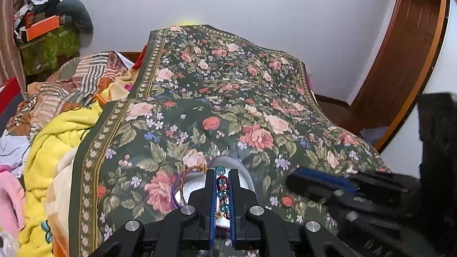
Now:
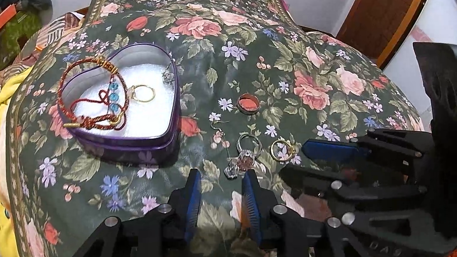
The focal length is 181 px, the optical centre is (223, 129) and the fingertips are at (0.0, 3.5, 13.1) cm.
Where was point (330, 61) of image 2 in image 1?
[343, 161]
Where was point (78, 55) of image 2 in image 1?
[159, 137]
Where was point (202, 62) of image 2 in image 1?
[262, 171]
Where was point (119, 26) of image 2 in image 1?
[195, 119]
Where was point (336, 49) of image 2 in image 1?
[349, 150]
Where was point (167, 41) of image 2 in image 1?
[239, 150]
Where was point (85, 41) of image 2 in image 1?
[162, 123]
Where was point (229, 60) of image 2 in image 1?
[278, 169]
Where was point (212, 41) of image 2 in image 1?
[269, 153]
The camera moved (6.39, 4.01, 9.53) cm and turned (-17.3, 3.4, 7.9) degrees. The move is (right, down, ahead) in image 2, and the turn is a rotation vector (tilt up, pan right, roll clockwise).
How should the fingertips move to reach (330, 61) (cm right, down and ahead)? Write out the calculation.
In image 1: (343, 161)
Lens distortion: too large to triangulate
Estimated depth: about 22.7 cm
Right of the camera: about 16.3 cm
Down from the camera: about -10.5 cm
From the fingertips = (right, down, depth) - fingertips = (16.3, -10.5, 22.7) - (0.0, 3.5, 13.1) = (16.3, -14.0, 9.6) cm
Between the fingers? no
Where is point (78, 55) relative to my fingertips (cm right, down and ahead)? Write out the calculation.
In image 1: (159, 137)
Lens distortion: too large to triangulate
Estimated depth: about 15.4 cm
Right of the camera: about -17.8 cm
Down from the camera: about -9.2 cm
From the fingertips = (right, down, depth) - fingertips = (-17.8, -9.2, 15.4) - (0.0, 3.5, 13.1) = (-17.8, -12.7, 2.3) cm
Between the fingers? no
